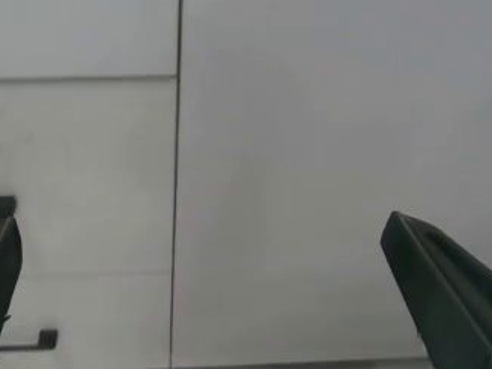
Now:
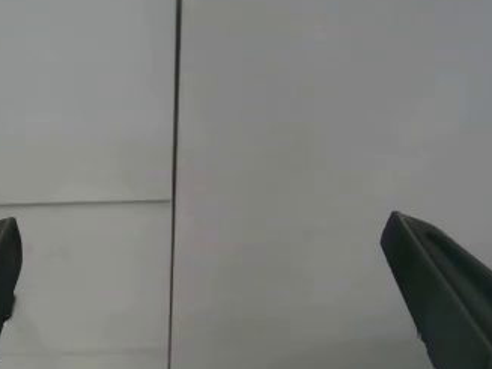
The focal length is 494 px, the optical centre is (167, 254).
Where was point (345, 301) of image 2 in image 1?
[352, 215]
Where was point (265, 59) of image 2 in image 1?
out of view
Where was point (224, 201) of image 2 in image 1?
[230, 81]
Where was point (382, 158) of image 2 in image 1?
[390, 28]
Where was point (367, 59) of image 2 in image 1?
out of view
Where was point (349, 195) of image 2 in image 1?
[357, 75]
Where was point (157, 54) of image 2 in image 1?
out of view
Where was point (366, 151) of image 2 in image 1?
[374, 19]
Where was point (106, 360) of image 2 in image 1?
[109, 287]
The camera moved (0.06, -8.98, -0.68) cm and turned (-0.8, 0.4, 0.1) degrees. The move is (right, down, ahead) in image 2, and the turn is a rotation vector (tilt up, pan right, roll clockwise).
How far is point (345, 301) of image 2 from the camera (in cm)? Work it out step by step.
Match in image 1: (352, 215)
Lens distortion: small
With the camera's turn undone = (352, 215) rotated by (0.8, -0.4, -0.1) degrees = (348, 208)
Parallax in y = 208 - 301 = -93 px
Pixels from centre = 208 - 254 = -46 px
Depth = (focal length * move down - pixels from centre * move ahead) / parallax = (494 * (-8.98) - (-46) * (-0.68)) / (-93) = (-4436.12 - 31.28) / (-93) = -4467.4 / (-93) = 48.0 cm
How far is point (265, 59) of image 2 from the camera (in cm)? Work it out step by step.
Match in image 1: out of view, so can't triangulate
Depth by eye ≈ 26.8 cm
